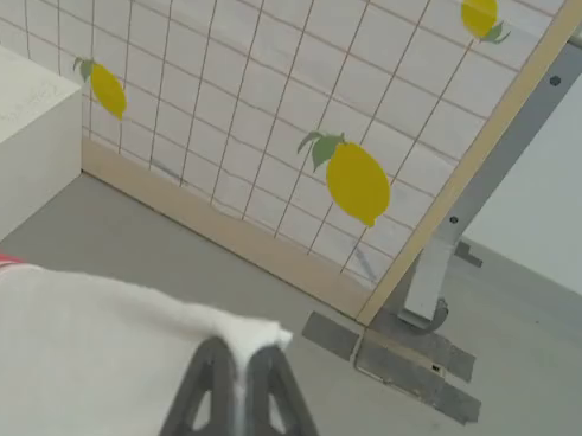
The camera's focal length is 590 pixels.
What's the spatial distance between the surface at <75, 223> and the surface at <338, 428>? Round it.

46 centimeters.

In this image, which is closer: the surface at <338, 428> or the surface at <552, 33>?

The surface at <552, 33>.

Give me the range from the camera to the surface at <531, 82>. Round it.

58 centimeters.

